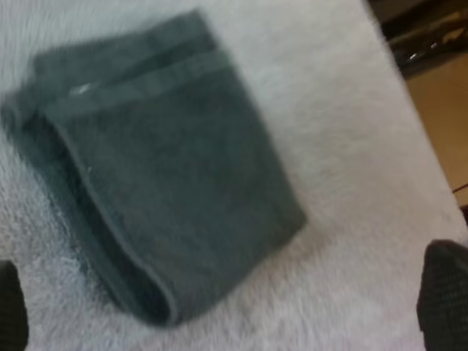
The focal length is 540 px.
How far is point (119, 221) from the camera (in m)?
0.27
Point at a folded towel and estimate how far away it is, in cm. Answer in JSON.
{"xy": [166, 188], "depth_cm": 29.9}
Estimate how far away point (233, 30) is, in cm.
39.2
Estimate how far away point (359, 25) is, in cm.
50.8
